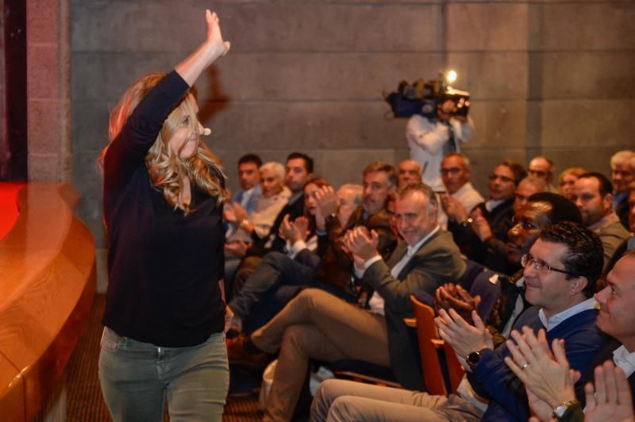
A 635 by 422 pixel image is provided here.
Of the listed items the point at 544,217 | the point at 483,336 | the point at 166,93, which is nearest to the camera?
the point at 166,93

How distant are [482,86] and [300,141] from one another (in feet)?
6.03

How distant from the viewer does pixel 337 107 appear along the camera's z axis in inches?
342

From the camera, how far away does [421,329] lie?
12.8ft

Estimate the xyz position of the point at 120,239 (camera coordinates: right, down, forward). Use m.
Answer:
(-0.55, 0.08, 2.51)

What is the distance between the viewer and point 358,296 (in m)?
4.97

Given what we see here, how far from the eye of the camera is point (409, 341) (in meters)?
4.32

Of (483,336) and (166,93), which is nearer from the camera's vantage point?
(166,93)

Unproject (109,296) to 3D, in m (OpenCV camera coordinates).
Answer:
(-0.59, 0.24, 2.55)

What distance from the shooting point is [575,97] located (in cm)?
892

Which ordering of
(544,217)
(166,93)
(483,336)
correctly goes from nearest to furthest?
(166,93) < (483,336) < (544,217)

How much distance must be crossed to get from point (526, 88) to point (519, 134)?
1.48ft

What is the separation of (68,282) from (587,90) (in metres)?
7.23

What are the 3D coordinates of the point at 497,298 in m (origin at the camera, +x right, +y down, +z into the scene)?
(0.79, 0.39, 3.94)

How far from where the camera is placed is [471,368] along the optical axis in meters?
2.87

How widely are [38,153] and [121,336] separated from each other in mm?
4259

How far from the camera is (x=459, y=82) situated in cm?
859

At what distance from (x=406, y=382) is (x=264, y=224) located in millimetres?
3019

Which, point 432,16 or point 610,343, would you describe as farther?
point 432,16

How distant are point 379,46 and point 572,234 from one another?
18.8ft

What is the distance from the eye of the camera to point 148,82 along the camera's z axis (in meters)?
2.49

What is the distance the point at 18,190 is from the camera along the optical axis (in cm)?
530

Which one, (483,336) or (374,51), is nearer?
(483,336)
